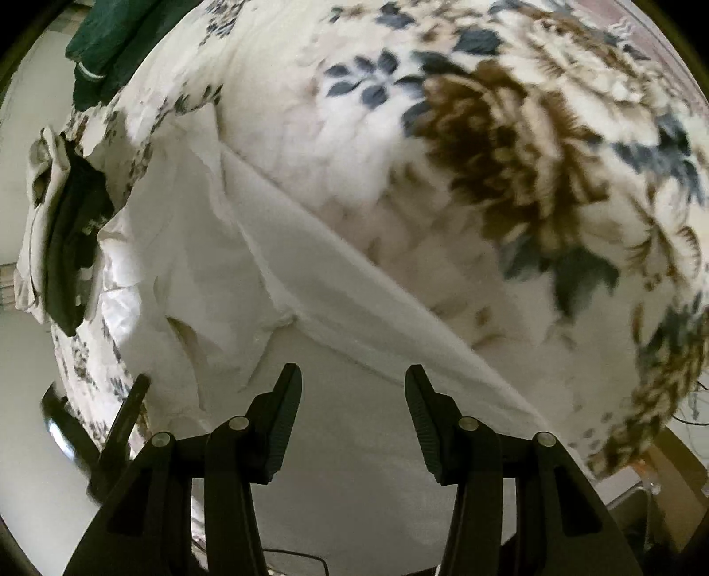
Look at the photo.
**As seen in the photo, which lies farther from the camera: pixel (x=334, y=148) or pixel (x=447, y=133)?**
I'd go with pixel (x=334, y=148).

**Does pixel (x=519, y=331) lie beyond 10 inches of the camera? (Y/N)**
N

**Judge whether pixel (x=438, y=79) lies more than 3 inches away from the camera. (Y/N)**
Y

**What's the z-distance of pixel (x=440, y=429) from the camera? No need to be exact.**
Roughly 3 inches from the viewpoint.

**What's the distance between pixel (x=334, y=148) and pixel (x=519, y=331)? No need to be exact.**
8 inches or so.

